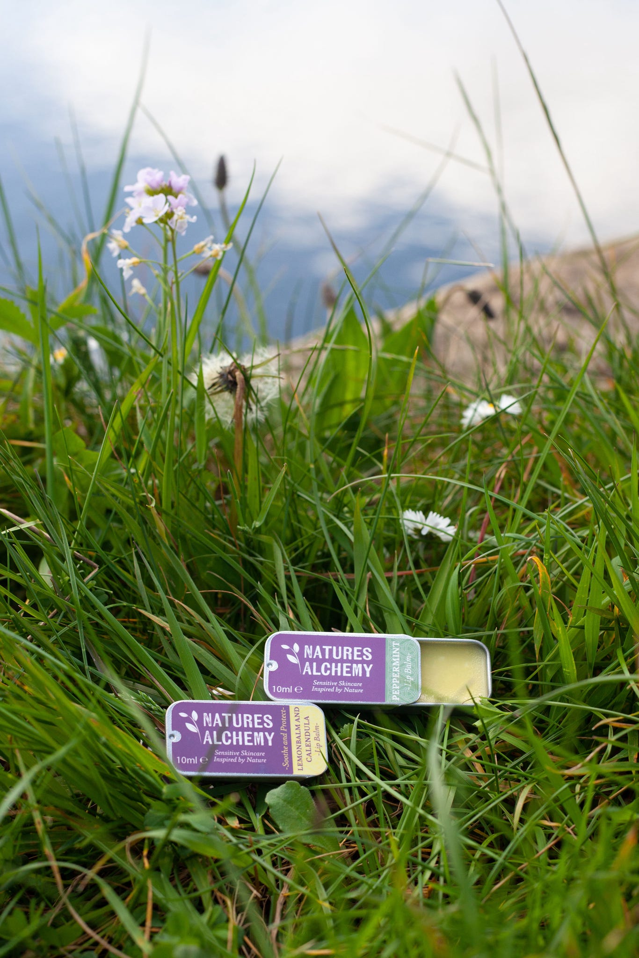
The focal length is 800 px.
Does the width of the pale yellow balm seen at column 454, row 671 exceed 3.9 cm? No
how far the text lip balm seen at column 246, row 739 from the pale yellow balm seen at column 454, row 671
Use cm. A rough figure will do. About 9 cm
From end to end, how long is the text lip balm seen at column 246, row 739 (cm)? A rough figure will do. About 6 cm
